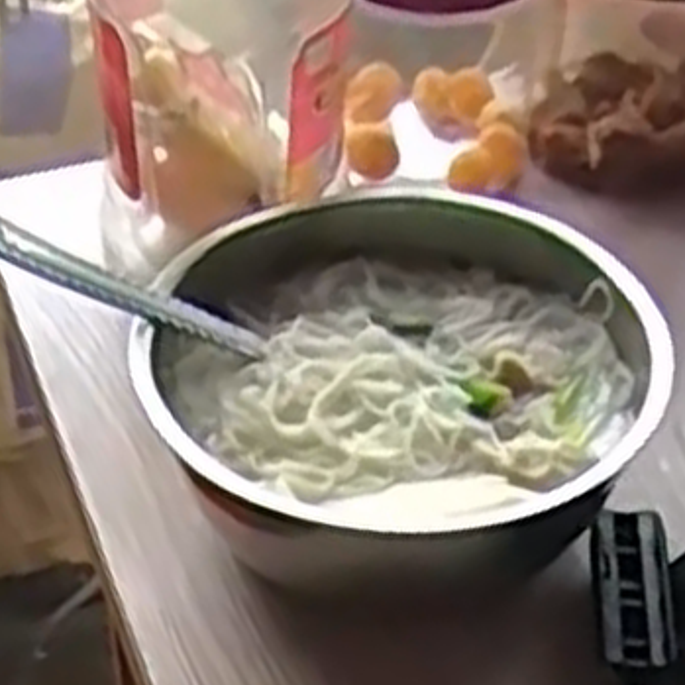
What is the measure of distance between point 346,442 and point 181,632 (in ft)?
0.253

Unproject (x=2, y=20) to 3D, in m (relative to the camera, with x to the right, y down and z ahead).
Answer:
(-0.240, -0.226, 1.109)

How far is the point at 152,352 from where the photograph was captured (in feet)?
1.559

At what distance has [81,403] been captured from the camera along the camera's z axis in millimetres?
533

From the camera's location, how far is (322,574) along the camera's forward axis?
1.448 feet

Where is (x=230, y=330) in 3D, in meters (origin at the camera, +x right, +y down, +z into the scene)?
(-0.035, -0.004, 0.491)

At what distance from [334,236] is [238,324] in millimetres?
52

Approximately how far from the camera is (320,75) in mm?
543

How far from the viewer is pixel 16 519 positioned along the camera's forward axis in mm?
1344

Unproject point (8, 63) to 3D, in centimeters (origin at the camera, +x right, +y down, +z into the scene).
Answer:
(-23.4, -19.4, 109.9)

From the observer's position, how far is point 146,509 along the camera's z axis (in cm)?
50.2

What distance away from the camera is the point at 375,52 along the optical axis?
2.173 ft

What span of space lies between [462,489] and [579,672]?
67 millimetres

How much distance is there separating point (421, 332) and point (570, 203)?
0.554 feet

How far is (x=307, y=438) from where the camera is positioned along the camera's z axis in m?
0.461

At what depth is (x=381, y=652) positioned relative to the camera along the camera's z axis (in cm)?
45.6

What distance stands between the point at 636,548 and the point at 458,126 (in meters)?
0.254
